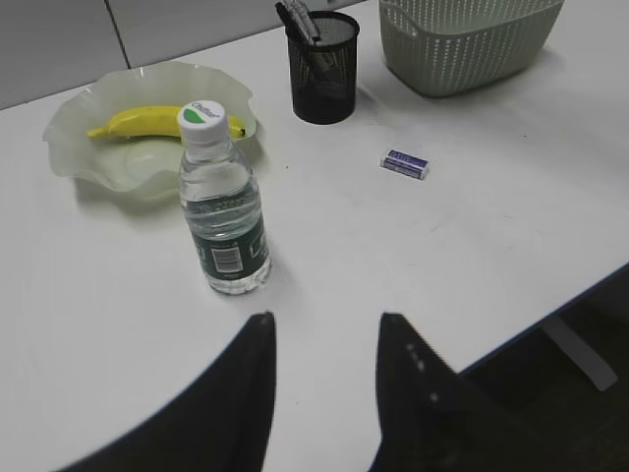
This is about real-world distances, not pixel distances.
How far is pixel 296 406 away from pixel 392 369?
10.87 inches

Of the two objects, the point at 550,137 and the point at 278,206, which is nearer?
the point at 278,206

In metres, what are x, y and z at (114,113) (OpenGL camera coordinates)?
(-0.231, 0.119, -0.560)

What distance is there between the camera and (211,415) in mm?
75

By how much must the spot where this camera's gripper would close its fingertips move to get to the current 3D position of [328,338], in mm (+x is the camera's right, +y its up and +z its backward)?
(8, -62, -268)

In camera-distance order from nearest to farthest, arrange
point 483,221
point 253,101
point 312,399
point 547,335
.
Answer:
1. point 312,399
2. point 483,221
3. point 253,101
4. point 547,335

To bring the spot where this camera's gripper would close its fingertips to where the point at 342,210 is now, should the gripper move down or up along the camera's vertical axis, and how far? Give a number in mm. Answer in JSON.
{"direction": "up", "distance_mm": 41}

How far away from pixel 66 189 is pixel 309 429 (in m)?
0.357

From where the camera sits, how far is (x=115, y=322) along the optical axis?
1.322 feet

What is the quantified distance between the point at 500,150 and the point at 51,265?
0.469 meters

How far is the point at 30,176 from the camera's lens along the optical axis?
527 millimetres

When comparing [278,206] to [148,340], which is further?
[278,206]

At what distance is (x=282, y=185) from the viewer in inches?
20.02

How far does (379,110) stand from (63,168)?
1.163 feet

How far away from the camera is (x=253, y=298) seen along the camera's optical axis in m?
0.415

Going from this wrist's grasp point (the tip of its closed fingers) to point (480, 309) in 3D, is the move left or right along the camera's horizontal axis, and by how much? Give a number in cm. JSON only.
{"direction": "right", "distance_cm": 13.4}

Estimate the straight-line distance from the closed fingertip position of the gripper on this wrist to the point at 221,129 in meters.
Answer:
0.214

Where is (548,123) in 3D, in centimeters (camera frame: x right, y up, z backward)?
(27.2, 10.8, -56.6)

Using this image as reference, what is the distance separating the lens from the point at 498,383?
1.089m

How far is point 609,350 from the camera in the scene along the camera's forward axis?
1130 mm

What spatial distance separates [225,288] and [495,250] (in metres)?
0.245

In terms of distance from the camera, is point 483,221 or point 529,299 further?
point 483,221

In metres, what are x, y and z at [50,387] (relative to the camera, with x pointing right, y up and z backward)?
(-0.199, -0.129, -0.367)

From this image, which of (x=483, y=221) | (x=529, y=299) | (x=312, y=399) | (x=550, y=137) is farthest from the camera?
(x=550, y=137)

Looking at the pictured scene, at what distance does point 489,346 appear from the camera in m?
0.379

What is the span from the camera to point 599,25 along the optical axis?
720 millimetres

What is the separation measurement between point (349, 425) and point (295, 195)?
0.234m
